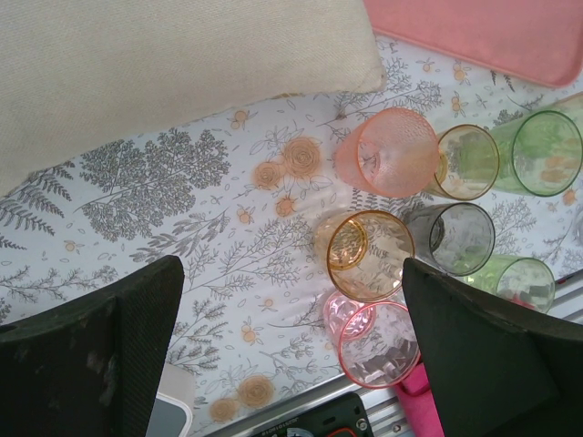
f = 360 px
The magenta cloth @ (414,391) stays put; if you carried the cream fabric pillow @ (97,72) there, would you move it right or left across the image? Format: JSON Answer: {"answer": "right"}
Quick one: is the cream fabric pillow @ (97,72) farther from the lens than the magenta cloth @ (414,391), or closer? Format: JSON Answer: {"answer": "closer"}
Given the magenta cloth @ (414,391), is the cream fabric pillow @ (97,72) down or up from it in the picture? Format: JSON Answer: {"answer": "up"}
